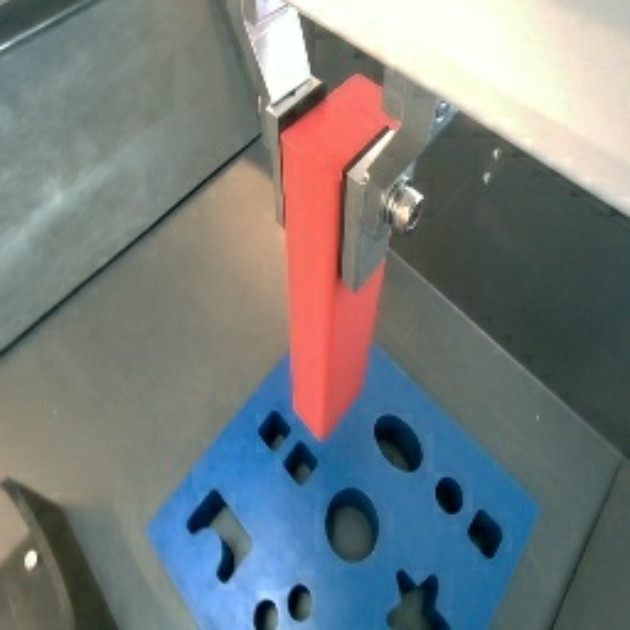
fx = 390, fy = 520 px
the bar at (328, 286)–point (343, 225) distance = 2.4 cm
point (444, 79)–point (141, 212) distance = 49.5 cm
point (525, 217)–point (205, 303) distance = 34.6 cm
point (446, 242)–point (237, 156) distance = 31.5 cm
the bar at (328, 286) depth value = 14.7 cm
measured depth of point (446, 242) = 42.6 cm
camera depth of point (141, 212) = 50.0 cm
